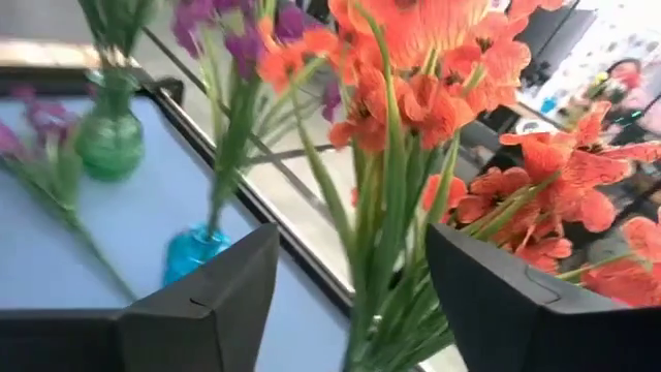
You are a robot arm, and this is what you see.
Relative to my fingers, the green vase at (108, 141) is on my left.
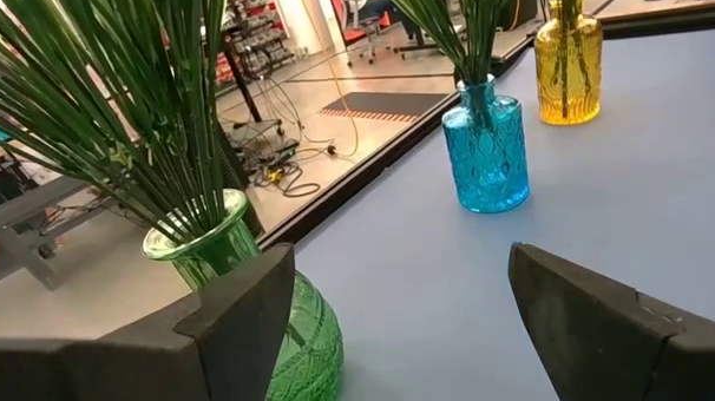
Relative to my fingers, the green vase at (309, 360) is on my left.
